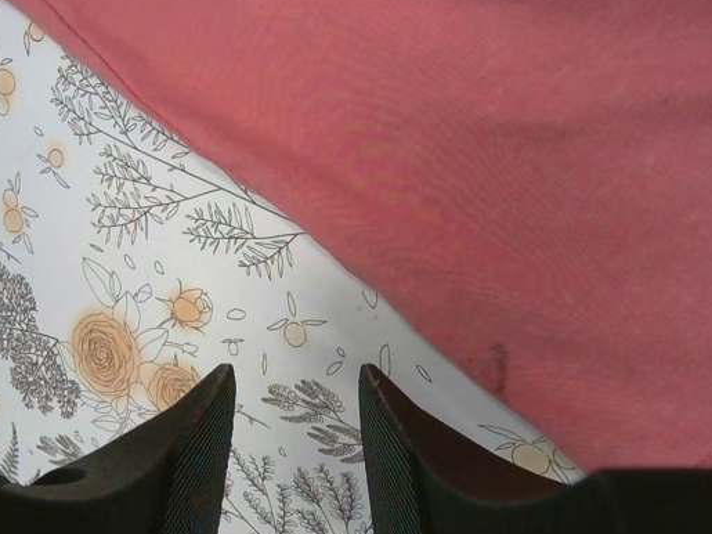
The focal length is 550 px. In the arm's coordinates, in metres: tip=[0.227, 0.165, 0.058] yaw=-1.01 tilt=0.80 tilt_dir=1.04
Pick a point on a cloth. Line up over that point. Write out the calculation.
Cloth: at (508, 141)
Going straight down, the gripper lands at: (354, 338)
Offset right in the picture ≈ 0.048 m
Offset up in the picture ≈ 0.065 m
Picture right, in the arm's axes = (cos(yaw), sin(yaw)) = (cos(-1.01), sin(-1.01)) = (0.532, -0.847)
Picture up, in the arm's axes = (-sin(yaw), cos(yaw)) = (0.847, 0.532)
Move = offset right * picture right + offset up * picture up = 0.048 * (0.532, -0.847) + 0.065 * (0.847, 0.532) = (0.081, -0.006) m
Target = tip + move = (0.227, 0.165) + (0.081, -0.006) = (0.308, 0.159) m
Distance to move = sqrt(0.081^2 + (-0.006)^2) = 0.081 m
Lined up before the move (within 0.02 m)? 0.081 >= 0.02, so no
